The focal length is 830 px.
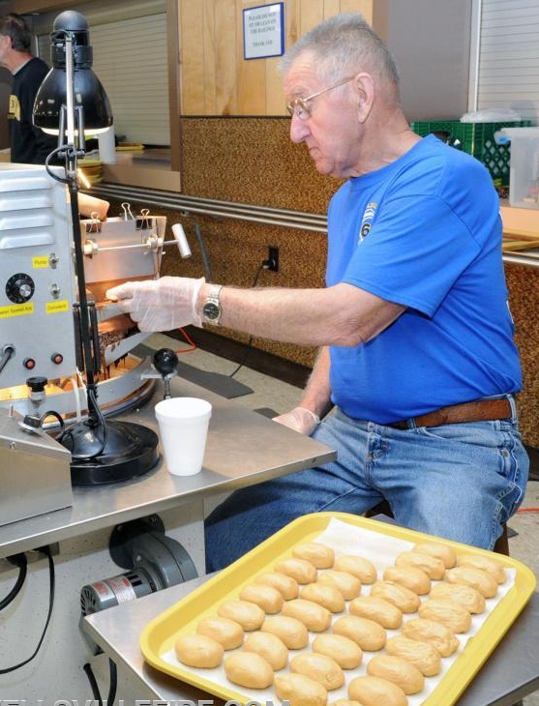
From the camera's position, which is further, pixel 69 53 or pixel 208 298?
pixel 208 298

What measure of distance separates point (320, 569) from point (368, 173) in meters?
0.94

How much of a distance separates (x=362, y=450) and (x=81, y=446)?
2.03 ft

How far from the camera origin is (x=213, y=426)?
5.06 feet

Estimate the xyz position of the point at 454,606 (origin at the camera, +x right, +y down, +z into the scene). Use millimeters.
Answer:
(221, 304, 1000)

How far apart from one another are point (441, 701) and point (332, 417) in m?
1.02

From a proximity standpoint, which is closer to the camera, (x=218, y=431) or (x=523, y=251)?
(x=218, y=431)

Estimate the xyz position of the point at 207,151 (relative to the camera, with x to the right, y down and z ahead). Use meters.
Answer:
(-0.32, -1.05, 4.30)

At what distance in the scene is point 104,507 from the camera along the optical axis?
1227 mm

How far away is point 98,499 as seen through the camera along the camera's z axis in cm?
125

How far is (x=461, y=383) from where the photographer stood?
5.32ft

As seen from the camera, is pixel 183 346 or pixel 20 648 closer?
pixel 20 648

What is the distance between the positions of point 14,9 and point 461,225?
5.67 m

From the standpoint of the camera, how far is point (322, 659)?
925 millimetres

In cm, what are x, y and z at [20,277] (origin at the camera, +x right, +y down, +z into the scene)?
(-41, -12, 135)

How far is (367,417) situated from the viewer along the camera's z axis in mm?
1723

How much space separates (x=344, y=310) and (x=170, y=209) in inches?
130

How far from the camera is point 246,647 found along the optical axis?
0.96 metres

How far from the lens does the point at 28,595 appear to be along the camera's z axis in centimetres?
142

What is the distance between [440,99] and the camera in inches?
129

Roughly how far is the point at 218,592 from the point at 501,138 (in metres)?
2.38

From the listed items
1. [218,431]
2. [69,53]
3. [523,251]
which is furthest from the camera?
[523,251]

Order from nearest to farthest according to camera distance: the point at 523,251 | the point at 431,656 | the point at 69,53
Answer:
the point at 431,656, the point at 69,53, the point at 523,251
